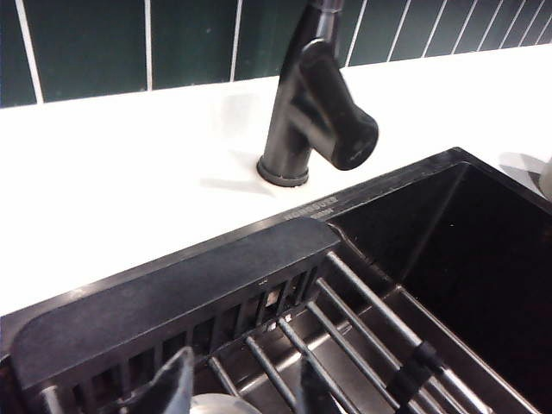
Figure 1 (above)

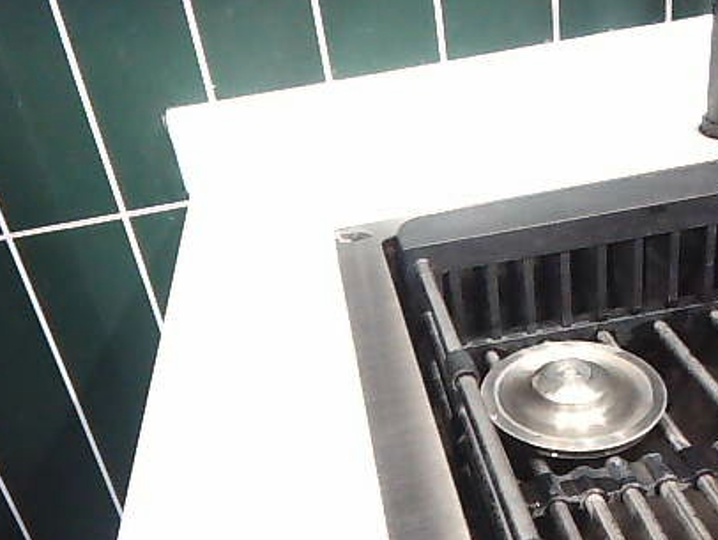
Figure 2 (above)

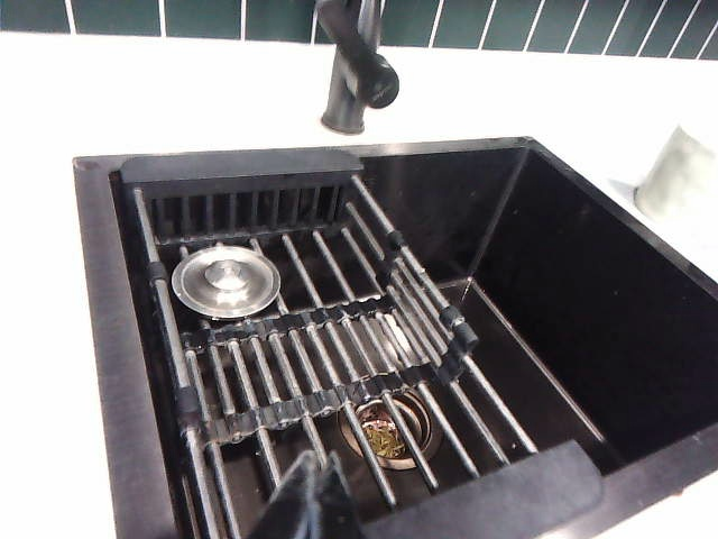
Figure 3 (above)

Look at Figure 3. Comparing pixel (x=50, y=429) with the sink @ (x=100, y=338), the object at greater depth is the sink @ (x=100, y=338).
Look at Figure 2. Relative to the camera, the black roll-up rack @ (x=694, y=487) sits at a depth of thirteen inches.
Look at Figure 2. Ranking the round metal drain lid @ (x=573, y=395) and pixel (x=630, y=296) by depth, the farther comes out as pixel (x=630, y=296).
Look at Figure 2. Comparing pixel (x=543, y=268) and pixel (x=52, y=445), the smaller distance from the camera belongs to pixel (x=543, y=268).
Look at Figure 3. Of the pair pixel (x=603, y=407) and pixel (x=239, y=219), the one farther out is pixel (x=603, y=407).
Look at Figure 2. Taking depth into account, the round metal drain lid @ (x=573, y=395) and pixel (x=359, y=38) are eleven inches apart.
